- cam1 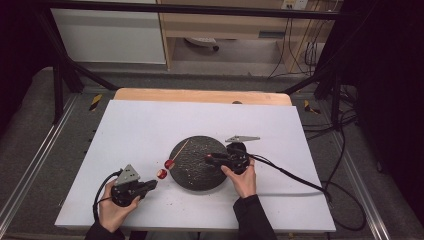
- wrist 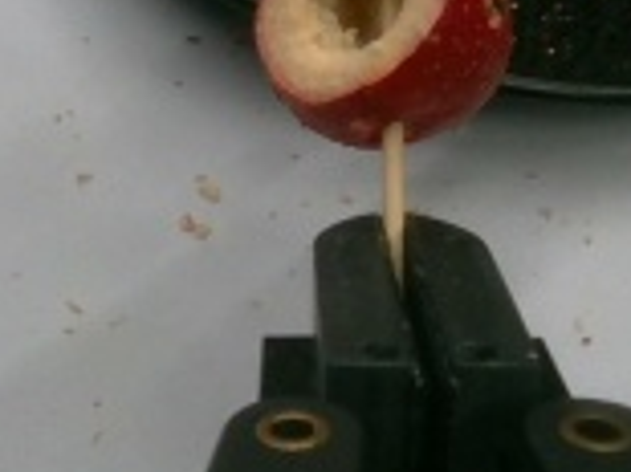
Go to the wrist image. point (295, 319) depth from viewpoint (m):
0.15
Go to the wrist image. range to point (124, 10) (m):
0.18
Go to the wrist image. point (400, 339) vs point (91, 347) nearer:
point (400, 339)
